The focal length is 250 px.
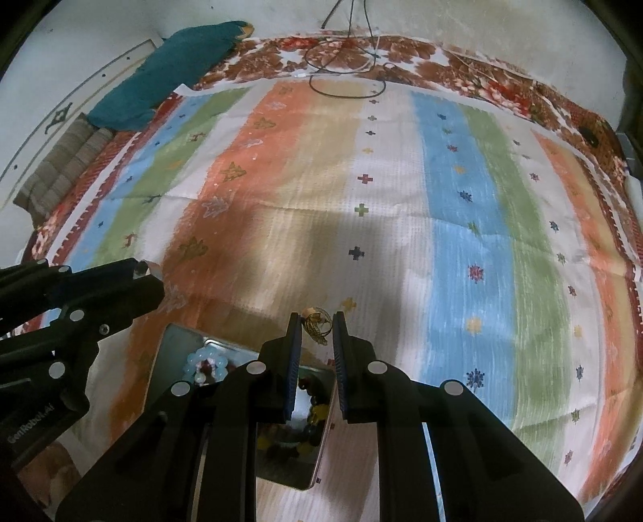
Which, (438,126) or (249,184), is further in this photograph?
(438,126)

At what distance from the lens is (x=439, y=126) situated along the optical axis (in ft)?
1.194

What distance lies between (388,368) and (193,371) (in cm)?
19.4

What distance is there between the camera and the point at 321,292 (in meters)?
0.240

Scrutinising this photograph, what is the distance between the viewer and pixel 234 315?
0.763 ft

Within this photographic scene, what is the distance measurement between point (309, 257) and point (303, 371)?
11.6cm

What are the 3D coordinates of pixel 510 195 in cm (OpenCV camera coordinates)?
(28.7, -10.2, 28.3)

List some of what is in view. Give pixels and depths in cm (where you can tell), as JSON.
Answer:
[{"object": "pale bead bracelet", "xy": [207, 363]}, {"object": "gold leaf-shaped ornament", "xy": [317, 325], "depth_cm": 11.9}]

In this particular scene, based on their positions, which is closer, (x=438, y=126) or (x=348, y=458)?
(x=348, y=458)

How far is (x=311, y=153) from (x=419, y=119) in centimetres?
22.4

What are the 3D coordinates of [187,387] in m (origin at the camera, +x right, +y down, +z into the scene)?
(-0.043, 0.040, 0.063)

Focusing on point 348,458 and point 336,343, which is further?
point 348,458

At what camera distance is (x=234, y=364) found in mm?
203

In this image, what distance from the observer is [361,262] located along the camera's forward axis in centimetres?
25.1

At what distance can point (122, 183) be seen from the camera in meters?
0.364

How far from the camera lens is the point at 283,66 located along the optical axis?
52.9 centimetres

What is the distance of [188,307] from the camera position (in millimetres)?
232

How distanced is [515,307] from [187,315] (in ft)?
1.176
